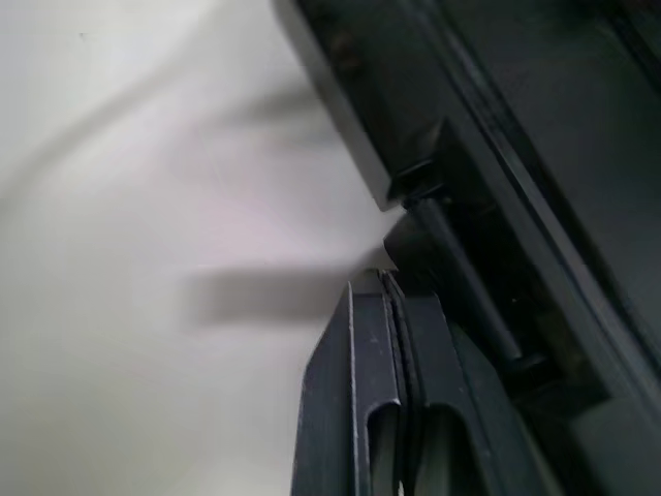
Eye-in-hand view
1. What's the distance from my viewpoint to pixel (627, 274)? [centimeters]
7.3
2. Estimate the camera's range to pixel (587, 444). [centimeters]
6.8
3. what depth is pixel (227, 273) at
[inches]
4.1
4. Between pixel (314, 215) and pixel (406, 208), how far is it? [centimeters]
2.8
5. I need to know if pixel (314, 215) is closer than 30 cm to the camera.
yep
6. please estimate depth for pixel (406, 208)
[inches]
3.4
